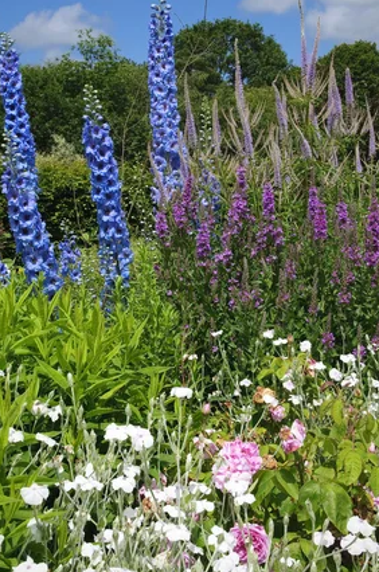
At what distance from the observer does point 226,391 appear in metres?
4.18

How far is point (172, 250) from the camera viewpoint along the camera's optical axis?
463 cm

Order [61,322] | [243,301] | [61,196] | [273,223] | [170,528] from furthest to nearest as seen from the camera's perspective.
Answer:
1. [61,196]
2. [273,223]
3. [243,301]
4. [61,322]
5. [170,528]

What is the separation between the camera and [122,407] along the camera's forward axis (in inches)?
122

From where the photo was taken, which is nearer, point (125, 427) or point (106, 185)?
point (125, 427)

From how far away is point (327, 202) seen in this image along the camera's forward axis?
6.03m

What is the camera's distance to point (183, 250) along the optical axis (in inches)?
182

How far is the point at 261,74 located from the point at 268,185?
167 ft

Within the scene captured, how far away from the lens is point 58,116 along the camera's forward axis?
38.3 m

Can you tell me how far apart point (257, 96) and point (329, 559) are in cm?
2674

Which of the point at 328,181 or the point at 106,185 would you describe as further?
the point at 328,181

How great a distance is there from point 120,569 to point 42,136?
36.9m

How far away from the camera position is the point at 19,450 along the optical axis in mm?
2597

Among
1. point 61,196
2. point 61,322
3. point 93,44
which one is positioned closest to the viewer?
point 61,322

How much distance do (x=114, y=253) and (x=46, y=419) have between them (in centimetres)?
251

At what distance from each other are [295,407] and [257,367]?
875mm

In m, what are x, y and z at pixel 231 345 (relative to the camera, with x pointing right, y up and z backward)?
(0.24, -0.34, -4.23)

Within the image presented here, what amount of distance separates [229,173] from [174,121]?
2.26 ft

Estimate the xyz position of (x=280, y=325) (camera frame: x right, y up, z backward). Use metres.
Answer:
(0.52, -0.23, -4.25)

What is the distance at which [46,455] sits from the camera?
2381 millimetres

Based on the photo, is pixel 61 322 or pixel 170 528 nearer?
pixel 170 528

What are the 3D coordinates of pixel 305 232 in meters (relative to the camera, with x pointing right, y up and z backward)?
(0.76, 0.35, -4.81)

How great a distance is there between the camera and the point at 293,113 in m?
7.79
